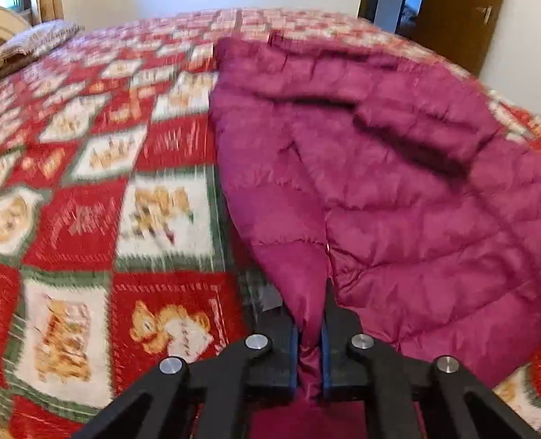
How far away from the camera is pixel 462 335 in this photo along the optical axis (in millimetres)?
124

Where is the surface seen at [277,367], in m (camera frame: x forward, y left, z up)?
(0.075, -0.001, -0.044)

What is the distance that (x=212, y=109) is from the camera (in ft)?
0.83

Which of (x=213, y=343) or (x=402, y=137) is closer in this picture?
(x=213, y=343)

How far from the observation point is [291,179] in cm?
17.5

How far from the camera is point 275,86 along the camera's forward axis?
276 millimetres

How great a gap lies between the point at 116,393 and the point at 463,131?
0.35 m

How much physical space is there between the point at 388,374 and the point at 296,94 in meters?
0.27

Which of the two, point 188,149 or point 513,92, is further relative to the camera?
point 513,92

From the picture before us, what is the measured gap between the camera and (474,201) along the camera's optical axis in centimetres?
19.0

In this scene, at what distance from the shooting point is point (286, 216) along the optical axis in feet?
0.47

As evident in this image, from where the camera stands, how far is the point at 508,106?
1.396 ft

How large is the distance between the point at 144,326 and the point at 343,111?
25.8cm

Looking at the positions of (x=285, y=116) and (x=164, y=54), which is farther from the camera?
(x=164, y=54)

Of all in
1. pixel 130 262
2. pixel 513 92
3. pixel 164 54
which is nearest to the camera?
pixel 130 262

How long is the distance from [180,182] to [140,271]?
8.1 cm

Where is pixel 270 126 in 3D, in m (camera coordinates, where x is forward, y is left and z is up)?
(0.225, 0.001, 0.077)

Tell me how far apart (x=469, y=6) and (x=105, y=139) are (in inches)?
106.51

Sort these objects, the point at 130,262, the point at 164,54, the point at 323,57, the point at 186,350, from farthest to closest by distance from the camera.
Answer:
the point at 164,54 > the point at 323,57 > the point at 130,262 > the point at 186,350

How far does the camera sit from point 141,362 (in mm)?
123

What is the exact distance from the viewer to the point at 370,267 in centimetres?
15.9

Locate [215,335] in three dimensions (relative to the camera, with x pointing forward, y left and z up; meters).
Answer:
(0.137, 0.030, -0.060)

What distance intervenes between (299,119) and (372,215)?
0.12m
